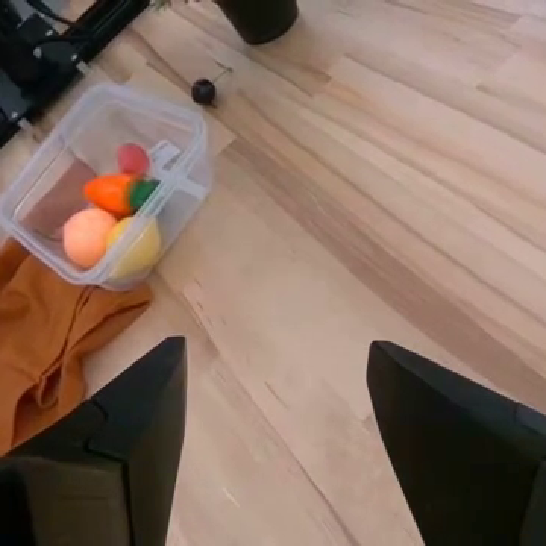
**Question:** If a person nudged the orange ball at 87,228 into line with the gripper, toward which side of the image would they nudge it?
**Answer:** right

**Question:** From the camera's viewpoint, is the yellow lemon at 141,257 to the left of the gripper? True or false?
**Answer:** true

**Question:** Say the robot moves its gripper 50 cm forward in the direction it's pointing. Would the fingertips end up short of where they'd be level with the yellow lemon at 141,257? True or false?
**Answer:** false

